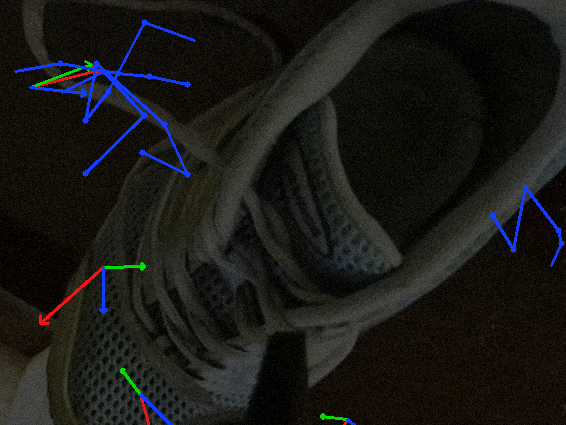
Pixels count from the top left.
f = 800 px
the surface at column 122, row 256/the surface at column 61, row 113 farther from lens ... the surface at column 61, row 113
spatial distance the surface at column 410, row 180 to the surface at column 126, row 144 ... 13.2 cm
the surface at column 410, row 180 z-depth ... 29.1 cm
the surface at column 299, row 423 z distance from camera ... 12.9 cm
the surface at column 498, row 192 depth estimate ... 21.9 cm
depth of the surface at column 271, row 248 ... 23.3 cm
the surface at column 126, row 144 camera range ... 35.6 cm
